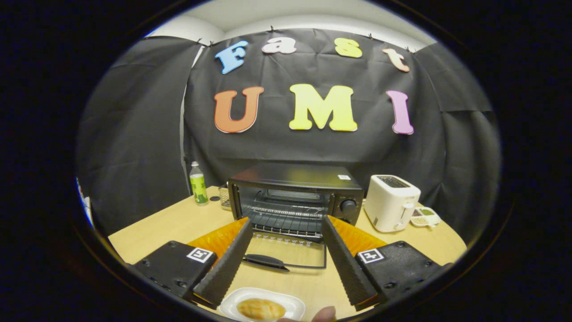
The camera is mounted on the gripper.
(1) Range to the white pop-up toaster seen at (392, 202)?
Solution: ~12.7 inches
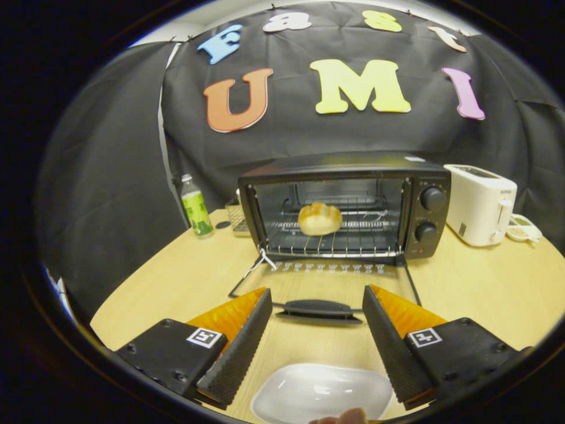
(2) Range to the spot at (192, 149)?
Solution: ~28.2 inches
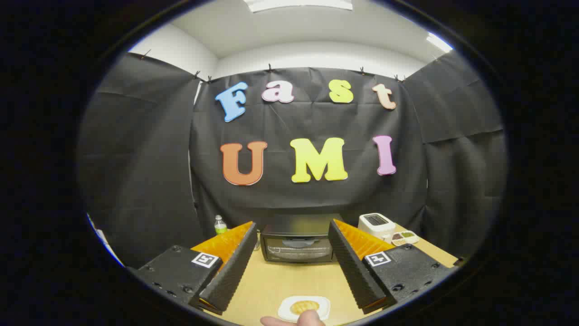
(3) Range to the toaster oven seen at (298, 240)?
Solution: ~18.2 inches
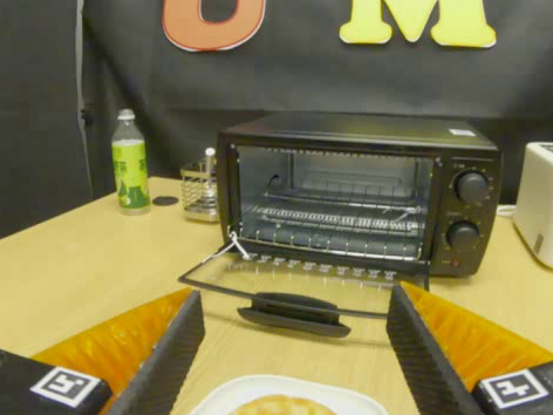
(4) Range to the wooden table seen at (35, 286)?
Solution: ~16.1 inches
